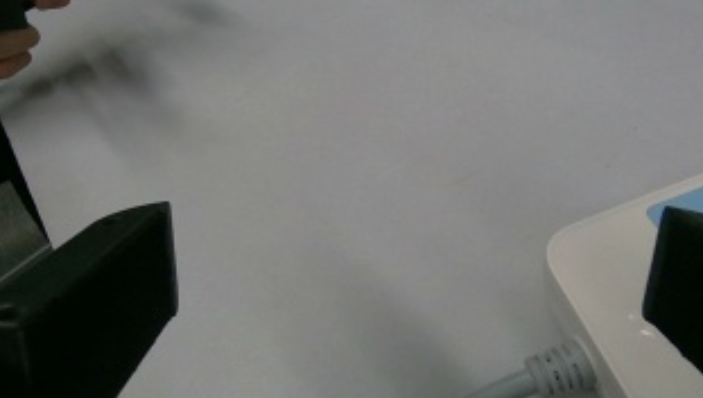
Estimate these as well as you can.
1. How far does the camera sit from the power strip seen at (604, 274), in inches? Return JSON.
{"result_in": 5.5}
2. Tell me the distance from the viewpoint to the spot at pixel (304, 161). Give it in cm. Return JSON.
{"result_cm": 24.6}
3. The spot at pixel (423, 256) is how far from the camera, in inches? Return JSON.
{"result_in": 7.6}
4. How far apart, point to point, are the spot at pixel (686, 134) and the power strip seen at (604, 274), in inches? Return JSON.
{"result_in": 3.6}
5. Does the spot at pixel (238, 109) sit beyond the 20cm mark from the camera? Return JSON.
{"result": true}
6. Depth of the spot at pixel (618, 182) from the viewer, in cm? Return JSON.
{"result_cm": 18.7}
